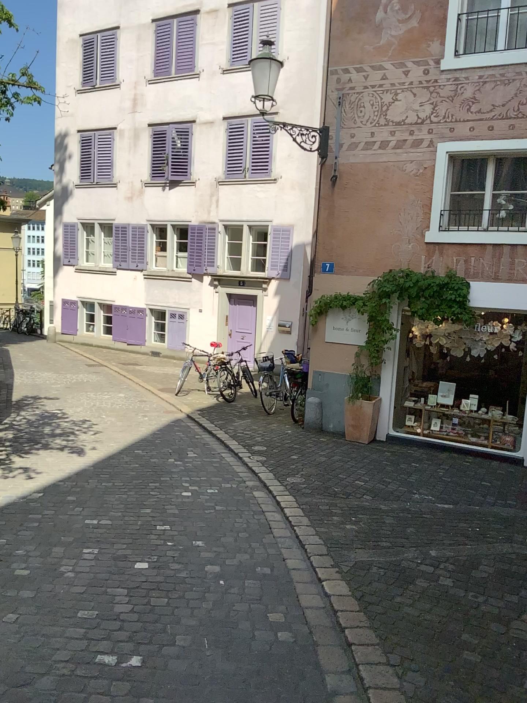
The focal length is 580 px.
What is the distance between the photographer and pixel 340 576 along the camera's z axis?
3.67 m

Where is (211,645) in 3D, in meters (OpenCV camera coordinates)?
(-0.25, 1.41, 2.78)

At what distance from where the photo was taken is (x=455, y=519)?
484cm

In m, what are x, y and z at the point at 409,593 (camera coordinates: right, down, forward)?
(0.86, 1.45, 3.47)

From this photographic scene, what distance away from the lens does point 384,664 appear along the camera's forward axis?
2.69 m

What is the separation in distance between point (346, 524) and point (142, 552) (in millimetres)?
1668

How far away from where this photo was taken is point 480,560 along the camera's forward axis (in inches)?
157

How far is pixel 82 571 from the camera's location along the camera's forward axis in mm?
3480

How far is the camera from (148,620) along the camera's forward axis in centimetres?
295

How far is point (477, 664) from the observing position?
2.76 meters

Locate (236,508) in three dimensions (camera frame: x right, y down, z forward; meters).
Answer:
(-0.24, 1.35, 4.98)

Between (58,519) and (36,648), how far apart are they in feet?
5.95

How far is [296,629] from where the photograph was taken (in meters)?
3.01

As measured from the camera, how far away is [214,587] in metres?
3.42
